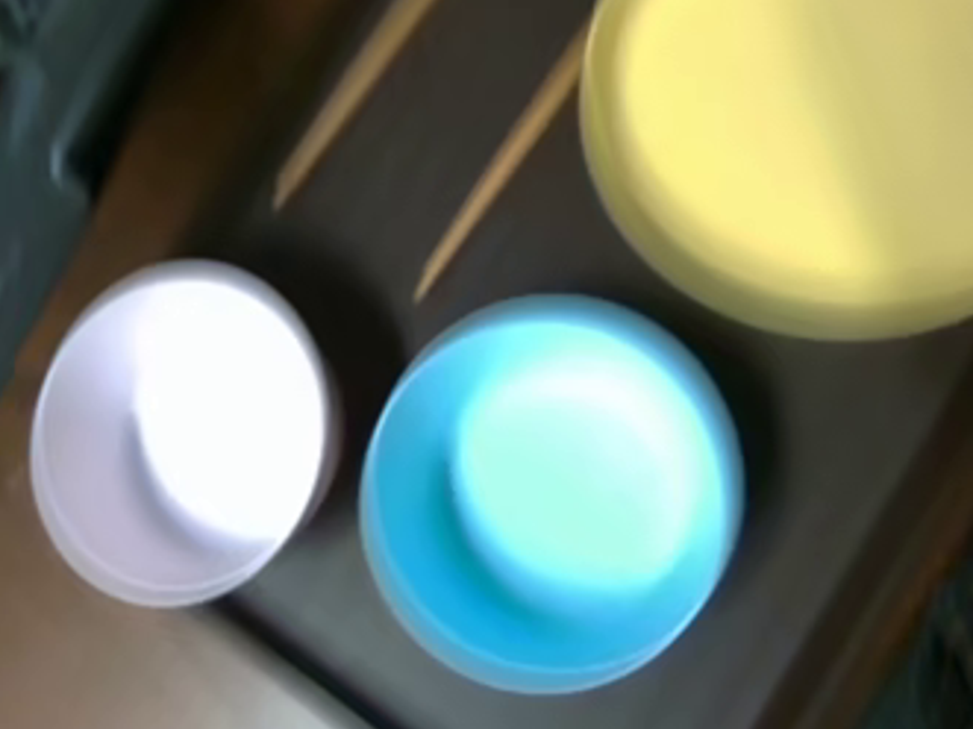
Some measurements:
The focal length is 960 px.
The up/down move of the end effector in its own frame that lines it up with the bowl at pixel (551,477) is 12.7 cm down.
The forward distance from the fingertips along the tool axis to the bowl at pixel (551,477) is 22.5 cm.
